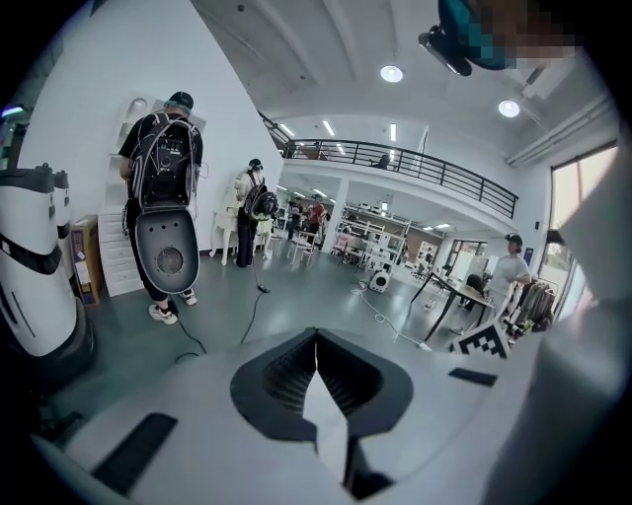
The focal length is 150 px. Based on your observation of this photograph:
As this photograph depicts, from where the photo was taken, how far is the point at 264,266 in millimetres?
2606

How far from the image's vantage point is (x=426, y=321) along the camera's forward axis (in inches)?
82.51

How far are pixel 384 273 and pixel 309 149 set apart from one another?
531.6 cm

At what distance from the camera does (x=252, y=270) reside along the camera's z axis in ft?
7.613

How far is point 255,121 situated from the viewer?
204.3 cm

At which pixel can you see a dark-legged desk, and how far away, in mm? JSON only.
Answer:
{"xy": [452, 289], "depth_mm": 1512}

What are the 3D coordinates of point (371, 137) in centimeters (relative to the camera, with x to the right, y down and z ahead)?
(279.5, -582.3, 602.4)

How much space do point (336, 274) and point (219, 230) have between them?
2.450 meters

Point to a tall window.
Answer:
(573, 206)

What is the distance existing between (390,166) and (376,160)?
59.3cm

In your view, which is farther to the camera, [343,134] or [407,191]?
[343,134]

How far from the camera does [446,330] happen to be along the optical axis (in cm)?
190.0

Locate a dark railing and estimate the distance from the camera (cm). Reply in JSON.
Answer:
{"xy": [424, 163], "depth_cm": 361.2}

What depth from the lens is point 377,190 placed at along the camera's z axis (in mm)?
4504

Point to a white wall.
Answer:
(79, 99)

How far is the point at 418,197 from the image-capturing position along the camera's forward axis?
3620 millimetres

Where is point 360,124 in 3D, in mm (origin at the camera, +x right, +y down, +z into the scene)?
(2070, -5926, 5363)

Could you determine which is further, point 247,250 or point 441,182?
point 441,182

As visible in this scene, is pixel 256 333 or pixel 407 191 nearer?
pixel 256 333

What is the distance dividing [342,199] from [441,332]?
4.209 m

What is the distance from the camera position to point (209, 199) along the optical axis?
78.36 inches
